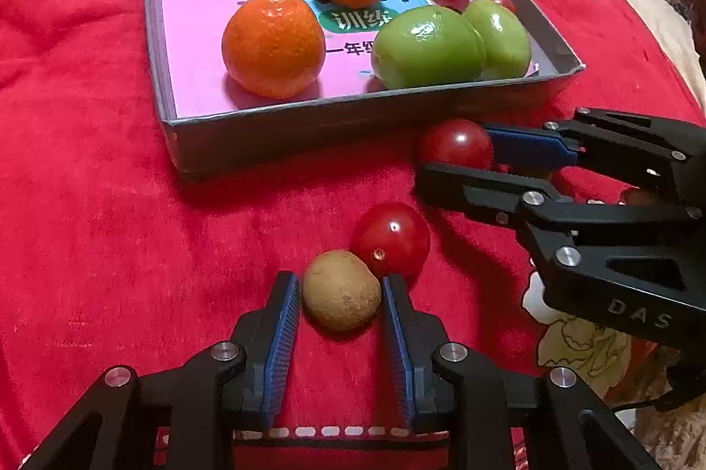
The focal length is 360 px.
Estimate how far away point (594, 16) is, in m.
0.287
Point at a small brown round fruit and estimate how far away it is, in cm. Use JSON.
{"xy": [343, 297], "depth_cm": 11.0}
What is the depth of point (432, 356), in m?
0.076
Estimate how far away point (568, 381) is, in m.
0.060
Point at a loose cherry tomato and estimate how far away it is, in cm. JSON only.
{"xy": [390, 239], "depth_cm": 12.3}
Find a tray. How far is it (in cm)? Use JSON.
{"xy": [351, 116], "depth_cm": 12.8}
